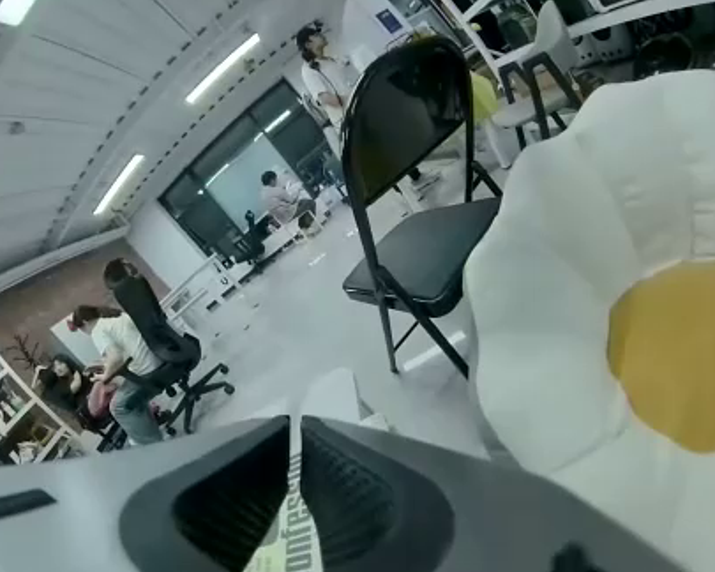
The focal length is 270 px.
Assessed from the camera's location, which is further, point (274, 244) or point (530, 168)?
point (274, 244)

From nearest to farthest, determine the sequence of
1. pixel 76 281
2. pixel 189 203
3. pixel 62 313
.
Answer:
pixel 62 313, pixel 76 281, pixel 189 203

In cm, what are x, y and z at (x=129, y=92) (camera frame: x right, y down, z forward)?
(-239.1, -224.3, 191.5)

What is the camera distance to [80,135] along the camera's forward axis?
68.23 inches

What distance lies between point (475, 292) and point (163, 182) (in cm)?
546.6

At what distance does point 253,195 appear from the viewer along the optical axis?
435.7 centimetres

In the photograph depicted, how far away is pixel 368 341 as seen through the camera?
4.120 feet

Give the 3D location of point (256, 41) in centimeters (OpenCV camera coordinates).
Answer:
(-102.9, -297.3, 241.5)

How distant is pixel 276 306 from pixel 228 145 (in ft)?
10.953

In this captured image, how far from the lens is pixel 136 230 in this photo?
154.92 inches

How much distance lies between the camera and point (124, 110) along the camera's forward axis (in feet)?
6.807

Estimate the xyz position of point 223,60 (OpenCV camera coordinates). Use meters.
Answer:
(-1.432, -2.725, 2.369)

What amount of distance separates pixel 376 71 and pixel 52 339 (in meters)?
3.969

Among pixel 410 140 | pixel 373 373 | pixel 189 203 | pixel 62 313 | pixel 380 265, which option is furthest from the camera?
pixel 189 203

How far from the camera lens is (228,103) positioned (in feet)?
12.282

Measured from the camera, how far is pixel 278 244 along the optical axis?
189.88 inches

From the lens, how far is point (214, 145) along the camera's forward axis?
12.884 feet

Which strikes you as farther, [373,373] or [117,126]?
[117,126]

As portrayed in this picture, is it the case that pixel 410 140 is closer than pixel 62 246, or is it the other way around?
pixel 410 140

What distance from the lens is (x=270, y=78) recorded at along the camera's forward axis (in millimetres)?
3718

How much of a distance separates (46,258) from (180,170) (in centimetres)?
274.2

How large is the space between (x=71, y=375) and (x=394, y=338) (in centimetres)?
286.5

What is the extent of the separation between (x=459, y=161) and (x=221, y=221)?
12.932ft
